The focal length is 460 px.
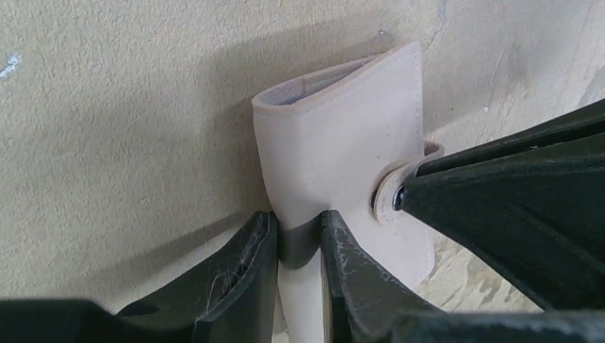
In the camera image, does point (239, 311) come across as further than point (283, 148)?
No

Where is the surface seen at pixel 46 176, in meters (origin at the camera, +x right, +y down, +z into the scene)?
(-0.066, 0.001, 0.120)

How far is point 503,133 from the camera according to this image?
0.230 m

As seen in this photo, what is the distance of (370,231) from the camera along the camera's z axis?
16.5cm

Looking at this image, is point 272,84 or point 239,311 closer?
point 239,311

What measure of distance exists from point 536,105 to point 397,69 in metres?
0.134

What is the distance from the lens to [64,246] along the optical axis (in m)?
0.129

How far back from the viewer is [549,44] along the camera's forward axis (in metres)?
0.229

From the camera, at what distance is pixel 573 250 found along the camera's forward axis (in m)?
0.124

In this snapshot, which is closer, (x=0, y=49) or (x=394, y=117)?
(x=0, y=49)

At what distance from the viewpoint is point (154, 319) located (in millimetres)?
68

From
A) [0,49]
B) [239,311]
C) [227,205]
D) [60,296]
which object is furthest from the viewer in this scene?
[227,205]

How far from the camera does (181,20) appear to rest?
0.413 ft

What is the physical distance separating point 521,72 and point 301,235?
0.153 m

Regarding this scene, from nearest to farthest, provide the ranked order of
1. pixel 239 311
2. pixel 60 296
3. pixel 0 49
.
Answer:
pixel 239 311 < pixel 0 49 < pixel 60 296

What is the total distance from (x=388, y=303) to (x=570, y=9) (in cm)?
22.7

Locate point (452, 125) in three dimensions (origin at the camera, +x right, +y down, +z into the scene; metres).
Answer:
(0.068, -0.021, 0.205)

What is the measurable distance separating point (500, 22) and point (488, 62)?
0.018m

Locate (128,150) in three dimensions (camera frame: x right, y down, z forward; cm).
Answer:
(-4.9, -0.6, 13.0)

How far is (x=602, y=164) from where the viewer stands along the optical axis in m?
0.108

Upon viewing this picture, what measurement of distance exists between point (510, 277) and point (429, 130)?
7.6cm

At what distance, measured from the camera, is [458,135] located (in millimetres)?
210

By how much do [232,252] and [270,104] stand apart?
0.048m
